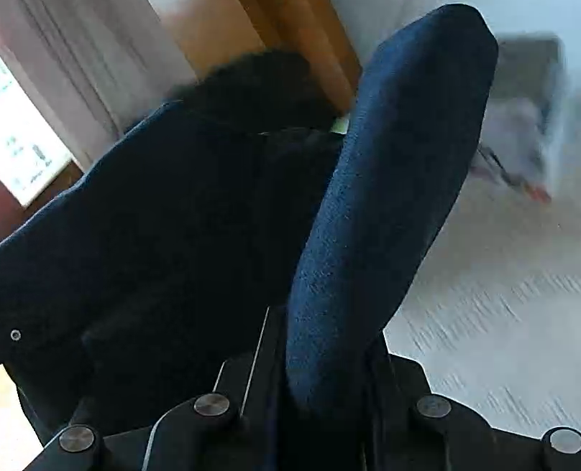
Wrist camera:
Looking at the spot at 160,67 and the spot at 245,451, the camera sits closer to the spot at 245,451.
A string stretched from the spot at 245,451 to the spot at 505,247 would measure 422 mm.
Measured from the camera, the spot at 380,286 is 97 mm away.
